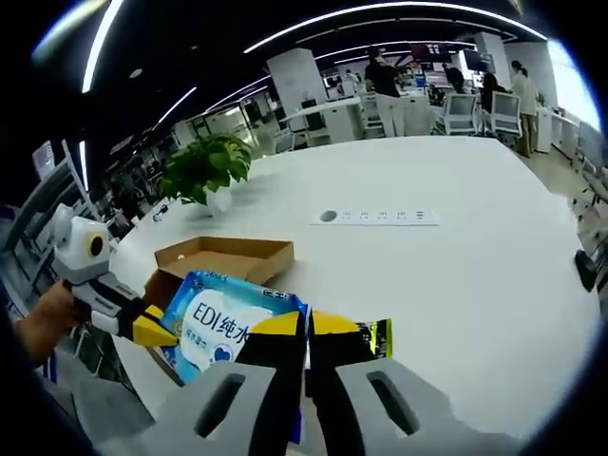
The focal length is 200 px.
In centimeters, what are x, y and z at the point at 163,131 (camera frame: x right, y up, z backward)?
(-442.4, 291.6, -462.9)

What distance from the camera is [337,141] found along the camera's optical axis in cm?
293.6

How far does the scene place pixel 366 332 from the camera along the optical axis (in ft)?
0.778

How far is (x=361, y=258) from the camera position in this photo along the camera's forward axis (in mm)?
345

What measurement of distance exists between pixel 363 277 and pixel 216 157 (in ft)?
1.757

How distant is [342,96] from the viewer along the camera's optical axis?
4.336m

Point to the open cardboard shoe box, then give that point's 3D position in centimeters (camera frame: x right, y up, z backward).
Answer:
[228, 256], at (-17.9, -7.4, -44.3)

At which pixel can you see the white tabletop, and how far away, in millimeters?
(456, 285), 231 millimeters

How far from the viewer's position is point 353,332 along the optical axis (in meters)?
0.081

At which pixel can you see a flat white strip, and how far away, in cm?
(379, 218), 41.0 cm

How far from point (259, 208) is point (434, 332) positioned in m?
0.568

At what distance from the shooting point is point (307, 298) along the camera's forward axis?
1.034ft

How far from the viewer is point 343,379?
49 mm

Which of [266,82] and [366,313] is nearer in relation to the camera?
[366,313]

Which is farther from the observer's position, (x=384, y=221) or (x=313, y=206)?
(x=313, y=206)

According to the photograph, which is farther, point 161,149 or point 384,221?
point 161,149

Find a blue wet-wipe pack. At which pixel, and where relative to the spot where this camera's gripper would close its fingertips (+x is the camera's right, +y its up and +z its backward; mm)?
[226, 325], offset (-75, -27, -12)

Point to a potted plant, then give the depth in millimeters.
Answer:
[204, 166], 571 millimeters

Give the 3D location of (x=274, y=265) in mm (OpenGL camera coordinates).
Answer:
(-49, -65, -308)

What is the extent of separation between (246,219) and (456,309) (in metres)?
0.571

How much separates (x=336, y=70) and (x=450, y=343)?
260.03 inches

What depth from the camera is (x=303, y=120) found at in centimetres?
426.8
